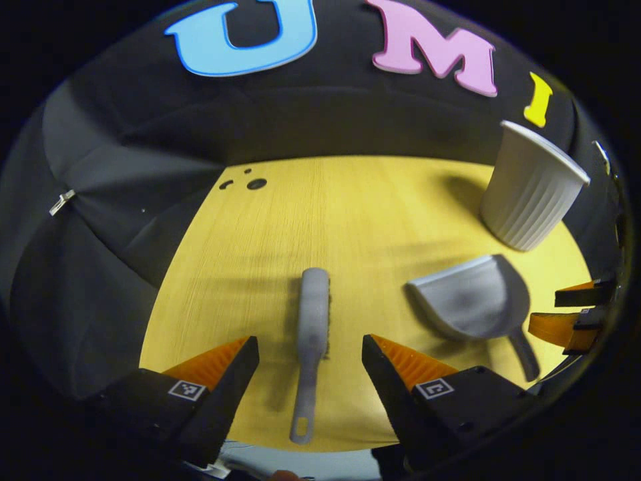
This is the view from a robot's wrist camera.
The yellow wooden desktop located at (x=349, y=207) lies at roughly 424 millimetres from the camera.
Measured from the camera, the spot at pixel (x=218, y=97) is 343 millimetres away.
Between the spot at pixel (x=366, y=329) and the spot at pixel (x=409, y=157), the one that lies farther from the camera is the spot at pixel (x=409, y=157).
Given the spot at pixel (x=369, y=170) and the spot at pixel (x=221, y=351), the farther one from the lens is the spot at pixel (x=369, y=170).
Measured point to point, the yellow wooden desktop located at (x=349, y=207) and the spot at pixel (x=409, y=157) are 329 millimetres apart.
